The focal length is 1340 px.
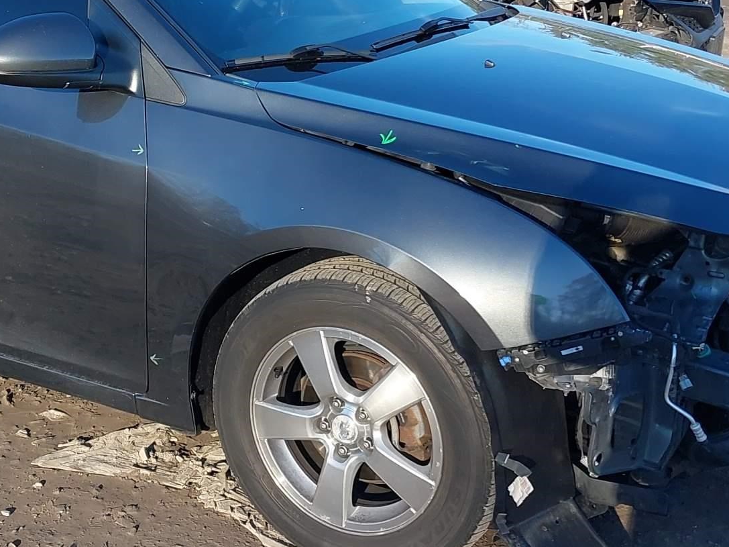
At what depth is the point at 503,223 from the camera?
10.4 feet

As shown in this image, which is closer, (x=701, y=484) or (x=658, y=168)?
(x=658, y=168)

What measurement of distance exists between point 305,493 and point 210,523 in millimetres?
357

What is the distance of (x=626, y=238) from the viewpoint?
132 inches

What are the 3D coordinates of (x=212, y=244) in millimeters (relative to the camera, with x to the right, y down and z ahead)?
(-388, -73, 3397)

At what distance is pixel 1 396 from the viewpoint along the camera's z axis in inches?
172

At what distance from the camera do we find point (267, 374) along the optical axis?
11.2 feet

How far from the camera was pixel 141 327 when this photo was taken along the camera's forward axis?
3.56m

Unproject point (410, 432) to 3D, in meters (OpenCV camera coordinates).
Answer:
(0.11, 0.39, 3.39)

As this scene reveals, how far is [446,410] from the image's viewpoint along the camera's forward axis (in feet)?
10.5

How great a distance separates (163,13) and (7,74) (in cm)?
46

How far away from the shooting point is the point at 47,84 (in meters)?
3.44

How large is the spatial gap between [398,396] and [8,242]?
1.20 meters

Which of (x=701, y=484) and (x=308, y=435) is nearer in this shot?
(x=308, y=435)

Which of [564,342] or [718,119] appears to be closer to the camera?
[564,342]

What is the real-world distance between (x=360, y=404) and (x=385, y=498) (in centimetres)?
29

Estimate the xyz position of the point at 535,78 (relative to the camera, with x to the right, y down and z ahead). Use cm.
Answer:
(47, -55, 380)

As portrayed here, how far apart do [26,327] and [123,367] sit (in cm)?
33

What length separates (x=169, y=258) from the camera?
3.46m

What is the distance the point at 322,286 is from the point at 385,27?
45.1 inches

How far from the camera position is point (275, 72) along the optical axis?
3.56 meters
